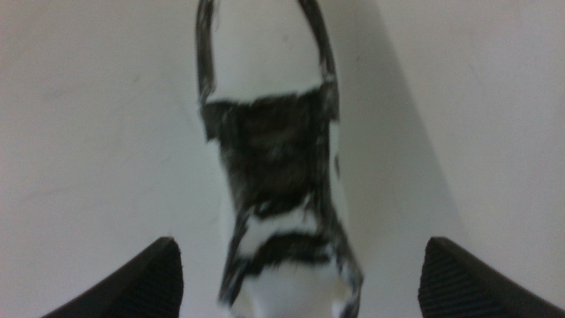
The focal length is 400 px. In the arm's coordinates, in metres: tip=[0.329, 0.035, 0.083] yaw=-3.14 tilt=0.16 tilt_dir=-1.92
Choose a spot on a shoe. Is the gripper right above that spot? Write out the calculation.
Shoe: pixel (278, 177)
Spot straight below the gripper: (301, 248)
Error right in the picture ≈ -0.008 m
Error up in the picture ≈ 0.025 m
Picture right, in the arm's axes = (cos(yaw), sin(yaw)) = (cos(-3.14), sin(-3.14)) = (-1.000, -0.002)
Picture up, in the arm's axes = (-sin(yaw), cos(yaw)) = (0.002, -1.000)
Move = error right * picture right + error up * picture up = -0.008 * (-1.000, -0.002) + 0.025 * (0.002, -1.000) = (0.008, -0.025) m
Goal = tip + move = (0.329, 0.035) + (0.008, -0.025) = (0.337, 0.010) m
Length of the move = sqrt(0.008^2 + (-0.025)^2) = 0.026 m
Lined up (within 0.02 m)? 0.026 >= 0.02, so no
